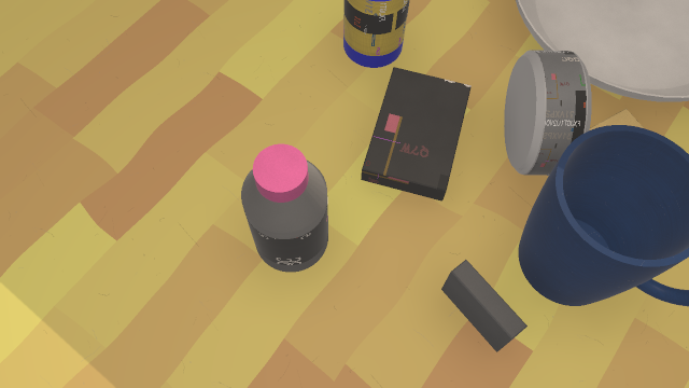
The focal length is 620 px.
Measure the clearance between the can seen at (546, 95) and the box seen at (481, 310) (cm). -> about 7.9 centimeters
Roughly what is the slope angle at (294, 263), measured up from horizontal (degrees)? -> about 90 deg
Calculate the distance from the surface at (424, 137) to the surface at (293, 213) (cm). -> about 14.0 centimeters
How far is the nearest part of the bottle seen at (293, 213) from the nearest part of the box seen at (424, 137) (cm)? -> about 4.0 centimeters
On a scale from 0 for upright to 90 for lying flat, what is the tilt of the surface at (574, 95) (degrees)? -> about 73 deg
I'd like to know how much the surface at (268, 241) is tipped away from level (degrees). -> about 90 deg
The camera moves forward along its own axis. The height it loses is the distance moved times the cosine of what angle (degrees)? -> about 25 deg
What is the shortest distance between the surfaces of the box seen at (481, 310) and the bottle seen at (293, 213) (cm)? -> about 8.3 centimeters
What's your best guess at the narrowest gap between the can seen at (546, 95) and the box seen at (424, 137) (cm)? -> about 2.6 centimeters
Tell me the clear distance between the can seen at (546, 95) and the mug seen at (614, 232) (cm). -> about 0.9 centimeters
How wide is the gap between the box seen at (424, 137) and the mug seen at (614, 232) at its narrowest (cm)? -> about 5.7 centimeters
